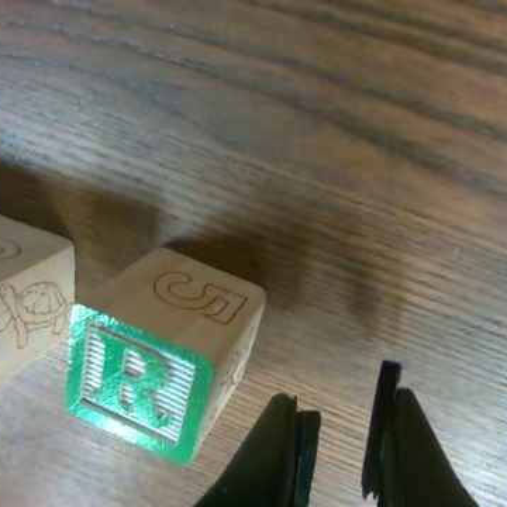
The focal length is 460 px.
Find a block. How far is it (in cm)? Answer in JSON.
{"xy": [165, 323], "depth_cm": 8.7}
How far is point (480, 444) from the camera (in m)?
0.11
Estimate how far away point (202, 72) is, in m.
0.09
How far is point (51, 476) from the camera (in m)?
0.16
